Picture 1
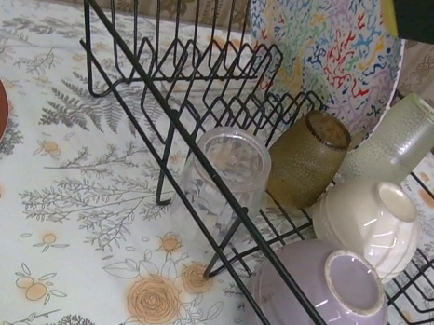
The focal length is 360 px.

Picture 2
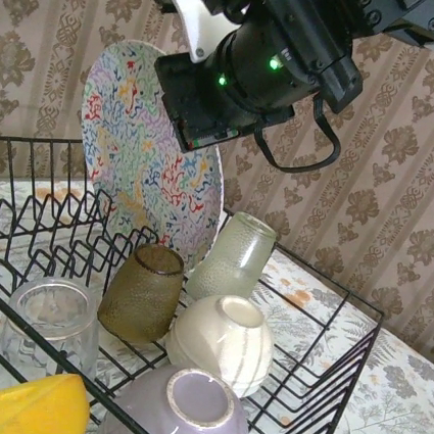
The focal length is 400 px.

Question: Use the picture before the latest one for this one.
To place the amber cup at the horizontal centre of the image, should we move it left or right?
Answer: Left

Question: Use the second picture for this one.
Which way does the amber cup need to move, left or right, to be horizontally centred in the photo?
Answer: Right

